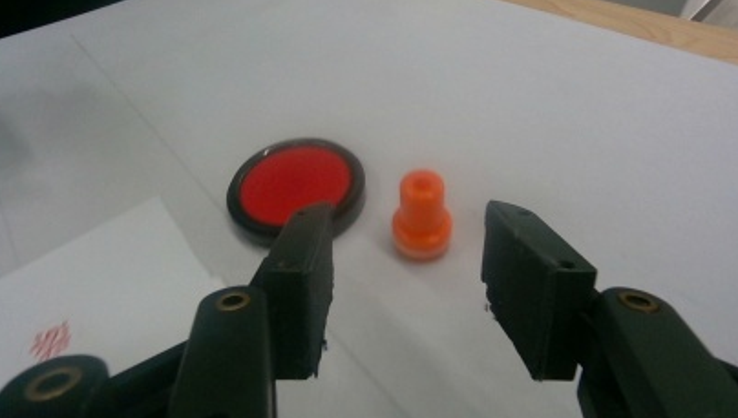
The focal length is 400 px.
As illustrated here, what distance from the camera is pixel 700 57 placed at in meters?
0.262

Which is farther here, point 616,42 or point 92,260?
point 616,42

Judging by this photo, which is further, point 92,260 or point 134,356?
point 92,260

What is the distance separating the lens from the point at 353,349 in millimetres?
152

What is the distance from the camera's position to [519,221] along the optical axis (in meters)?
0.088

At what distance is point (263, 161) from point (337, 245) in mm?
65

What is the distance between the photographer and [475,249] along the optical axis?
6.97 inches

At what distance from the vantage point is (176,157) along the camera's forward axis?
0.243m

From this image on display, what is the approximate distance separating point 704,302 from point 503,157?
0.107m

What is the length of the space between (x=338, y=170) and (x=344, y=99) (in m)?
0.085

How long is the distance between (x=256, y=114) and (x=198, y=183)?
6.8 centimetres

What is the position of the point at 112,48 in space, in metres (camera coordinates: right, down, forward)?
(-0.230, -0.145, 0.358)

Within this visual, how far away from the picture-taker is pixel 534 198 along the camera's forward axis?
19.4 cm

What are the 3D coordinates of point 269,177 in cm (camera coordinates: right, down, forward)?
(-5.1, -1.6, 20.4)

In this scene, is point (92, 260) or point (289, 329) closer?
point (289, 329)

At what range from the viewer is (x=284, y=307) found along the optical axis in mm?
74

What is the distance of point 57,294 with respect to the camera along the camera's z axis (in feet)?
0.601

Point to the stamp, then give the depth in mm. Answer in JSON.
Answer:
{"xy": [421, 216], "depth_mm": 167}
